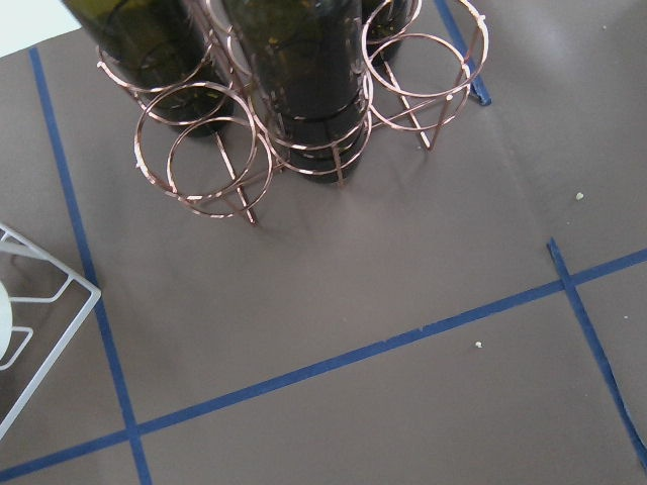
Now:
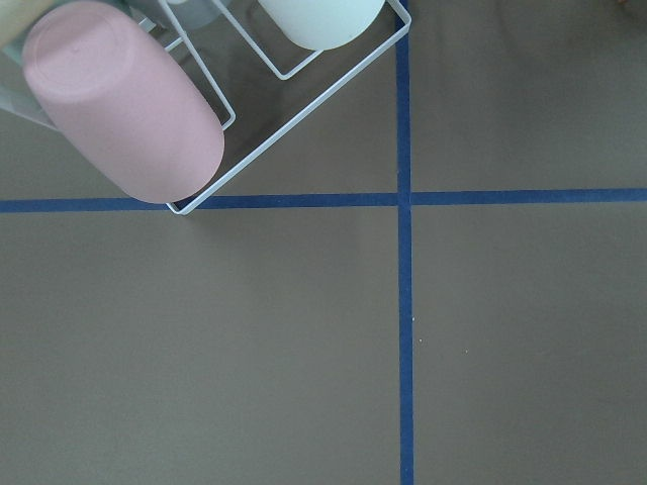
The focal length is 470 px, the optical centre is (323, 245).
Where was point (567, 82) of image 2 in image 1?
[236, 294]
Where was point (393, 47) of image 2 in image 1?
[93, 309]
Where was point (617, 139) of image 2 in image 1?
[288, 328]
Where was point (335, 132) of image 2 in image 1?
[62, 393]
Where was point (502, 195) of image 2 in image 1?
[211, 403]
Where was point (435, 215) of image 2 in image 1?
[161, 438]
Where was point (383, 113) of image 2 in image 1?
[97, 365]
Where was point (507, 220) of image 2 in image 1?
[221, 424]
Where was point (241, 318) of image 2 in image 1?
out of view
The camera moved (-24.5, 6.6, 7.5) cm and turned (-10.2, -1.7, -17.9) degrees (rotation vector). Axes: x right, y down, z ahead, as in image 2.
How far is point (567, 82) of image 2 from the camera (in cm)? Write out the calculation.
Same point in image 1: (236, 294)
Lens distortion: small
With the camera's turn undone = (236, 294) rotated by (10.2, 1.7, 17.9) degrees = (252, 185)
Shift in x = 252 - 567 = -315 px
Pixels from centre = 252 - 323 = -71 px
Depth = (focal length * move right - pixels from centre * move ahead) / shift = (470 * (-24.5) - (-71) * 7.5) / (-315) = (-11515 - (-532.5)) / (-315) = -10982.5 / (-315) = 34.9 cm
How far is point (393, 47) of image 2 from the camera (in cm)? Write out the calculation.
Same point in image 1: (93, 309)
Lens distortion: small
With the camera's turn undone = (93, 309) rotated by (10.2, 1.7, 17.9) degrees = (113, 155)
Shift in x = 113 - 393 = -280 px
Pixels from centre = 113 - 323 = -210 px
Depth = (focal length * move right - pixels from centre * move ahead) / shift = (470 * (-24.5) - (-210) * 7.5) / (-280) = (-11515 - (-1575)) / (-280) = -9940 / (-280) = 35.5 cm
